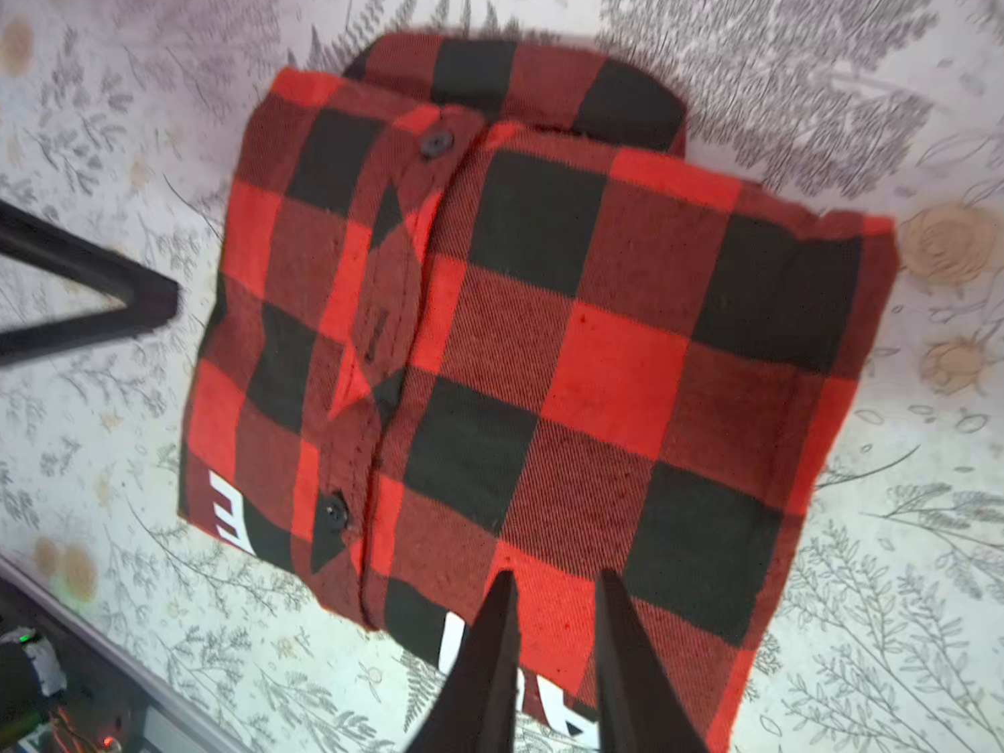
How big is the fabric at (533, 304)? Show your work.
Physical size: about 23.4 cm
Edge pixels: (410, 649), (621, 63)
Apparent size = sqrt((621 - 410)^2 + (649 - 63)^2) = 623 px
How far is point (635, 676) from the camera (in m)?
0.066
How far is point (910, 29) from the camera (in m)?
0.159
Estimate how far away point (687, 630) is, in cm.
13.7
